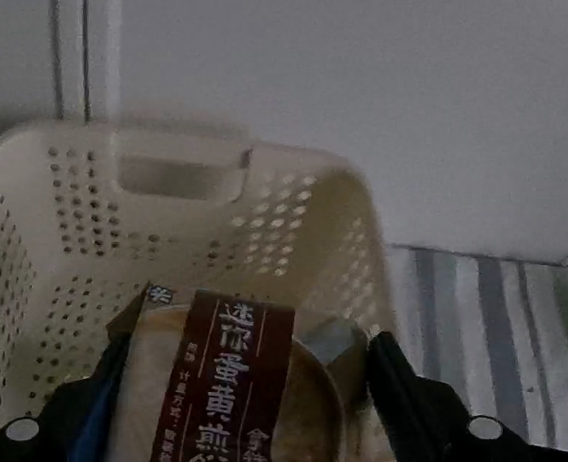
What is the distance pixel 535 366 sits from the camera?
30.9 centimetres

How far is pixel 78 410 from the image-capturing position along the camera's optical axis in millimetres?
80

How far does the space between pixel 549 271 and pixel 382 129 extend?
0.249 m

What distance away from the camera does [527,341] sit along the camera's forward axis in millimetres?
324

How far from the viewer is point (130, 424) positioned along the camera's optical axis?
0.087m

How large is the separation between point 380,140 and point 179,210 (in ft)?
0.430

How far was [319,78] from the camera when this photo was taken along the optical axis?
245mm

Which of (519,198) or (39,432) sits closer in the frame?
(39,432)

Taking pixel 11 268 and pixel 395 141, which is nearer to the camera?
pixel 11 268

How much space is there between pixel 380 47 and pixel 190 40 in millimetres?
102

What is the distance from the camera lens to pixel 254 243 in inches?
11.07

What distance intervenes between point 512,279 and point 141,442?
1.198 feet

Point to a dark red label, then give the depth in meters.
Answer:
(232,407), 0.095 meters

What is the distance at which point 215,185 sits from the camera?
0.824 feet

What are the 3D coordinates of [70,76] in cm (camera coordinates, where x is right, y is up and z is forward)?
(-11.9, 8.7, 22.6)

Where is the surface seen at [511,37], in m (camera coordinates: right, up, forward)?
(0.136, 0.113, 0.227)

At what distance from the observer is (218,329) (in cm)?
10.7

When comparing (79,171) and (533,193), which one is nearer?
(79,171)
